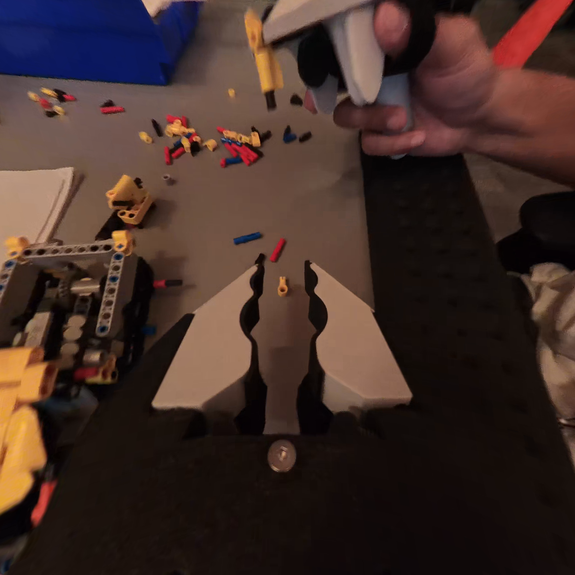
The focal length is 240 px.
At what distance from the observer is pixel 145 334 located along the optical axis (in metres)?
0.175

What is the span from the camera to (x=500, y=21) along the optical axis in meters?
2.043

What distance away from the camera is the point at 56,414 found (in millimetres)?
132

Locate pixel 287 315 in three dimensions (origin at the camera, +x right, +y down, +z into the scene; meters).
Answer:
(0.000, 0.021, 0.186)

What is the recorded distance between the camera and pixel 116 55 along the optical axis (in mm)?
280

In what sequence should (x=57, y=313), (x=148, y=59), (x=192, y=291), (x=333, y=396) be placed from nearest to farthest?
(x=333, y=396)
(x=57, y=313)
(x=192, y=291)
(x=148, y=59)

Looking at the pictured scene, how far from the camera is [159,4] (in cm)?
29.2

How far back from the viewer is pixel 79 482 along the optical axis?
0.049 meters

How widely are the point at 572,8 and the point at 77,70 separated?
3611 mm

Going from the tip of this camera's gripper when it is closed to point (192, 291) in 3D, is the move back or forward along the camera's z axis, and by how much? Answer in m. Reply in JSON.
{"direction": "forward", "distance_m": 0.040}

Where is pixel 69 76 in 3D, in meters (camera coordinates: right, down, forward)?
(-0.276, -0.267, 0.306)

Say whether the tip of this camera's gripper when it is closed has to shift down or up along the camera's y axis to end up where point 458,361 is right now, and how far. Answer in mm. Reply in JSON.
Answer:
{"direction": "down", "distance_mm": 62}

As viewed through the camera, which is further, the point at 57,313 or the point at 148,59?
the point at 148,59

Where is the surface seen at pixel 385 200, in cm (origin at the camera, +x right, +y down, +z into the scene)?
(8.8, -7.8, 21.5)

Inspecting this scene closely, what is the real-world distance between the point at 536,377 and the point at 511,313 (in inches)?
1.65

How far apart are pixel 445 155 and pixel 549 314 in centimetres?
18.3

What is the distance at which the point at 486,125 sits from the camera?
0.199 m

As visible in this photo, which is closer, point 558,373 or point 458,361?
point 458,361

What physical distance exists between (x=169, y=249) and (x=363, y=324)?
0.598ft

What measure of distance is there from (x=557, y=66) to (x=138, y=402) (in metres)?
3.018

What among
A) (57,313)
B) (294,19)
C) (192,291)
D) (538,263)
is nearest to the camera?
(294,19)

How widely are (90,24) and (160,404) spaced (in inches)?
15.89

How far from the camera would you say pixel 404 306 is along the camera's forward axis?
6.78 inches

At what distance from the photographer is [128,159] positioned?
0.824 feet

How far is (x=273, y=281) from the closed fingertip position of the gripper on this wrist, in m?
0.048

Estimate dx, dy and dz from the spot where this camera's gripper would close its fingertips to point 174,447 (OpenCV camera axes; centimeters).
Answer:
(-2.4, 4.8, -10.2)

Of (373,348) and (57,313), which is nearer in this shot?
(373,348)
